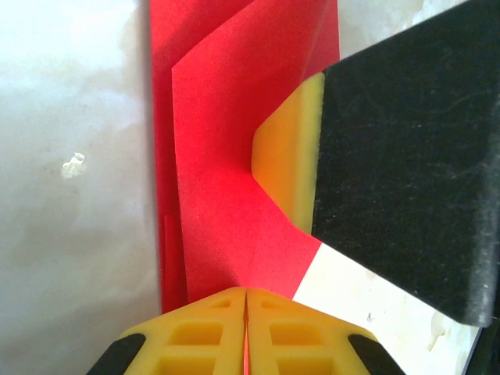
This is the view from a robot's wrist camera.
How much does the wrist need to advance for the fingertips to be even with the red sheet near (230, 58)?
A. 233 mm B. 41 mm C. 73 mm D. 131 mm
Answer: B.
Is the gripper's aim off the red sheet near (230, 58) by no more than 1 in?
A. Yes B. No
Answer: B.
